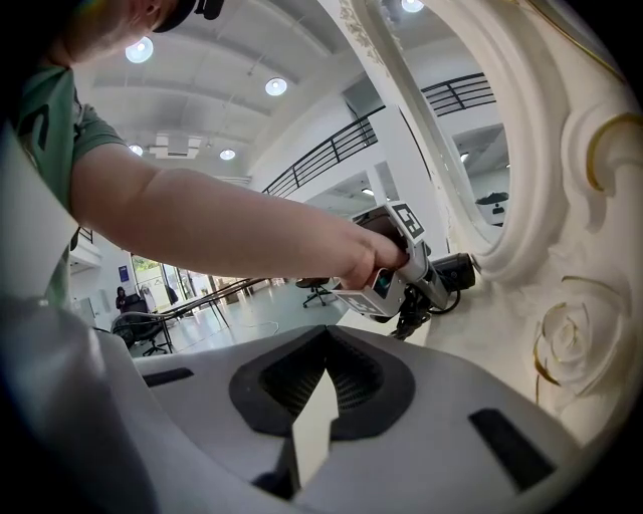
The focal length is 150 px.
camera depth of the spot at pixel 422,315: 198 millimetres
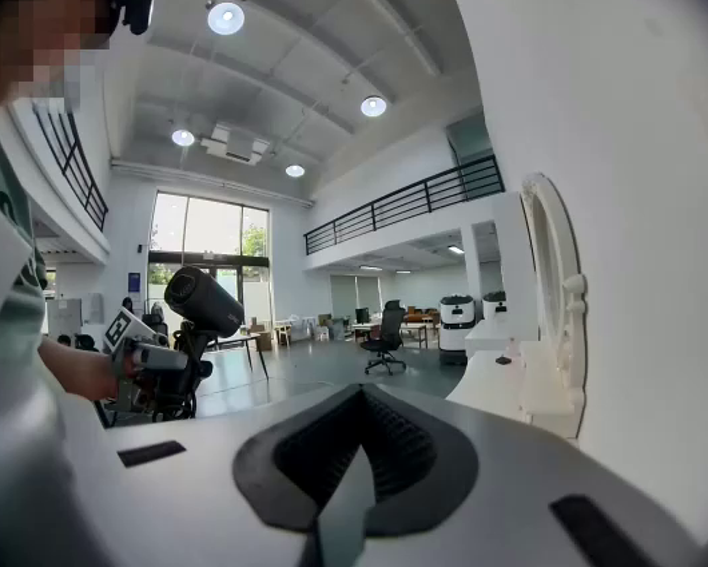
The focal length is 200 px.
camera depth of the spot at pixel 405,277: 7197 millimetres
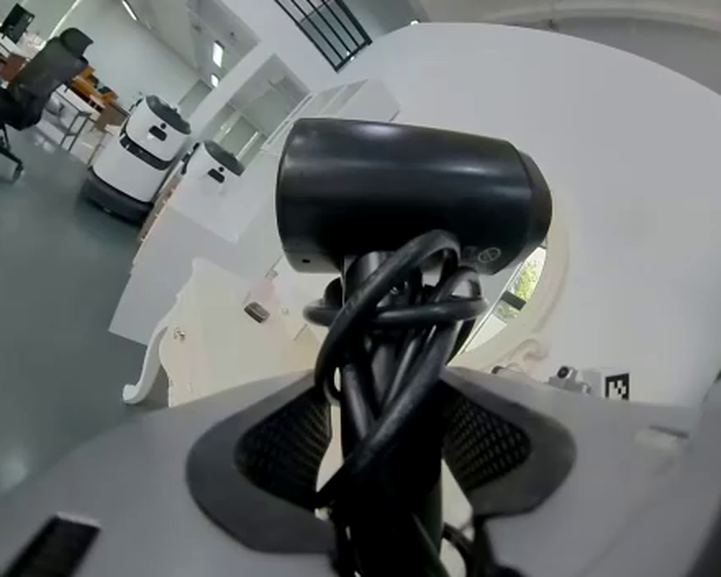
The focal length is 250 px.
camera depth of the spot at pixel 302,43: 2138 millimetres
